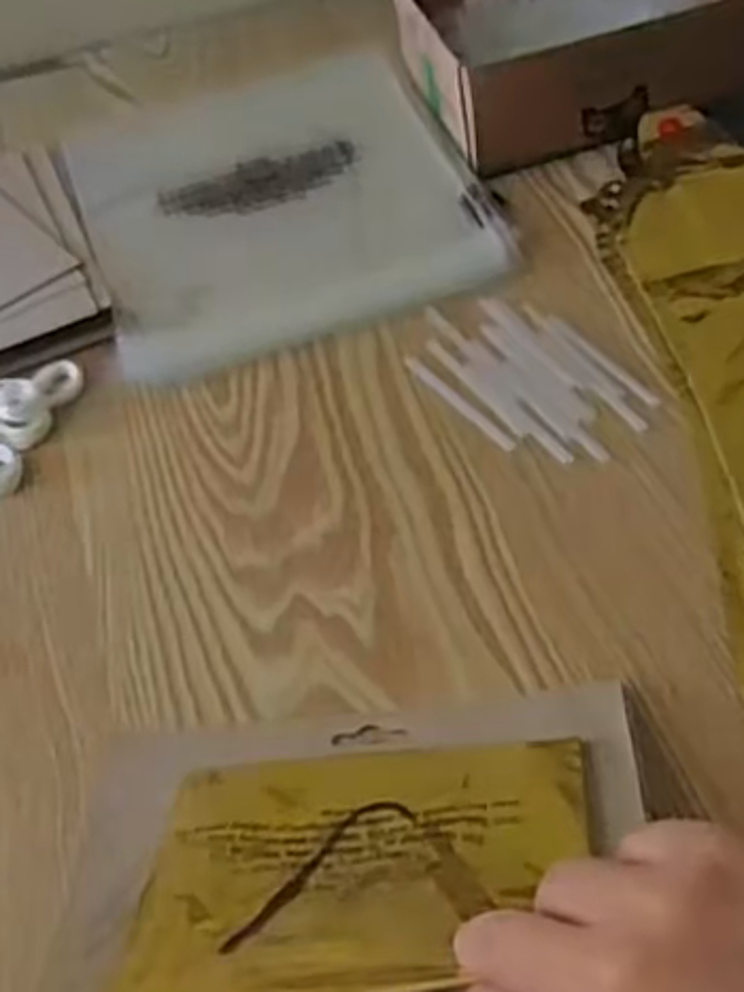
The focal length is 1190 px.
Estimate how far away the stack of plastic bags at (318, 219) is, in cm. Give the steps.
Edge pixels: (115, 342), (507, 216)
True size ≈ 22.7 cm
Size in pixels = √((507 − 115)² + (342 − 216)²) = 412 px
Depth = focal length × true size / size in pixels = 1190 × 22.7 / 412 = 65.6 cm
